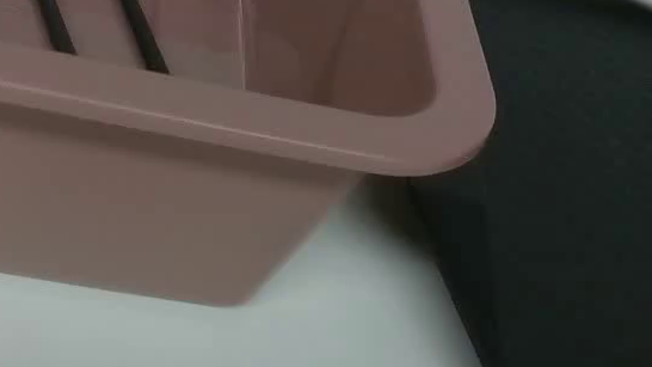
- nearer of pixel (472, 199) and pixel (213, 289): pixel (213, 289)
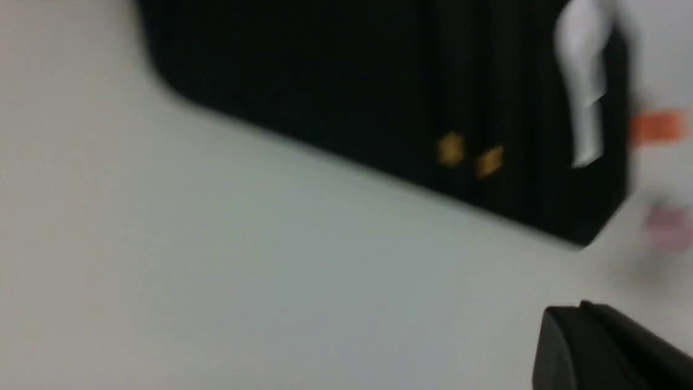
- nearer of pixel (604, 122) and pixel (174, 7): pixel (174, 7)
